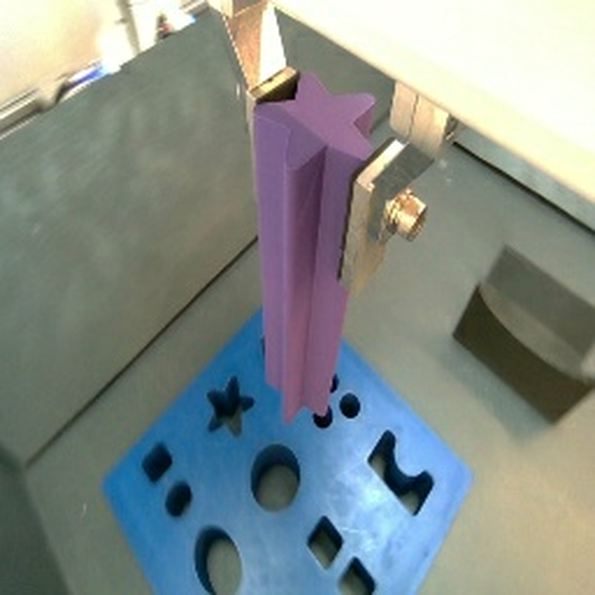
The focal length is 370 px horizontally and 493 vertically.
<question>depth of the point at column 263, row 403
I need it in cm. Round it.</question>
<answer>Roughly 35 cm.</answer>
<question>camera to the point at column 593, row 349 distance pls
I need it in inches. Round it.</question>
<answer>Roughly 15 in.</answer>
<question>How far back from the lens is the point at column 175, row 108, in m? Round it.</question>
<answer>Roughly 0.42 m.</answer>
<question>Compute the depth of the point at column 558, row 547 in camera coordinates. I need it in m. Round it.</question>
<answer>Roughly 0.33 m.</answer>
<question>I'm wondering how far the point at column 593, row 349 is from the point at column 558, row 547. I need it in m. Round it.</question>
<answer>Roughly 0.17 m.</answer>
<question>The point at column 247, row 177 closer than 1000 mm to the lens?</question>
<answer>Yes.</answer>
